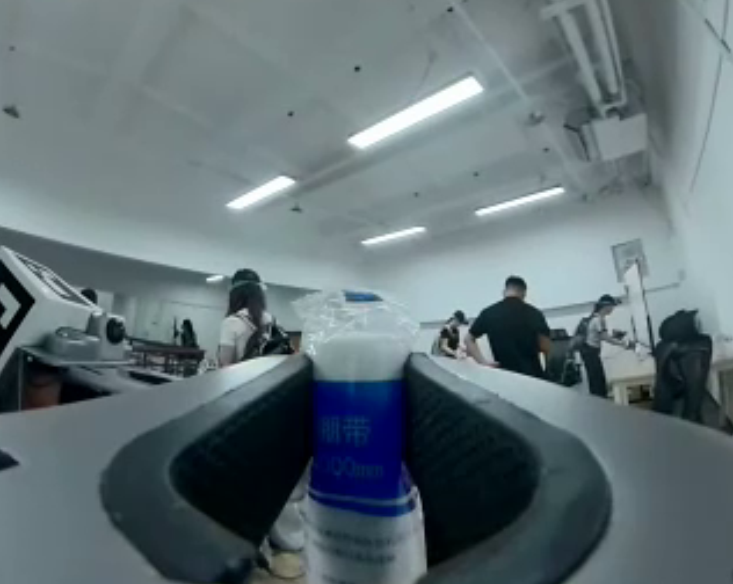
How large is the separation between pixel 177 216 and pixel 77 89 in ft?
7.119

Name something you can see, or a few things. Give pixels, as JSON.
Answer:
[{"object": "bottle", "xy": [363, 501]}]

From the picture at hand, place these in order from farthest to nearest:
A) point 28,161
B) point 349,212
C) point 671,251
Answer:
point 349,212 > point 671,251 > point 28,161

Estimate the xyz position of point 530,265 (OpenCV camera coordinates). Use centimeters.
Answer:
(255.4, -32.8, 528.5)

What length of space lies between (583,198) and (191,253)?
5.841 meters

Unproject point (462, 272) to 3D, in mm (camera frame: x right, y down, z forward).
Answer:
(1619, -295, 5888)

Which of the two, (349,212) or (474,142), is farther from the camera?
(349,212)

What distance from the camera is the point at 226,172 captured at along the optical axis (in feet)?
15.469

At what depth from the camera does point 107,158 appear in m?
3.789

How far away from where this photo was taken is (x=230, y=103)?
330.9cm

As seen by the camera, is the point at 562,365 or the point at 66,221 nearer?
the point at 66,221

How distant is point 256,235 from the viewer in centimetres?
548.0

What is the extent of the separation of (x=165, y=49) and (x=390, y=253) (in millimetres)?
4773

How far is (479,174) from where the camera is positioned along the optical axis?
469.7cm

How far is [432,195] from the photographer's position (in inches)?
211.37

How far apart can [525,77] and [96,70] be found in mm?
4435

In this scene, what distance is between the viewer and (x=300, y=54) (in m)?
2.673

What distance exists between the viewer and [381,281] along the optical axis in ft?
20.560
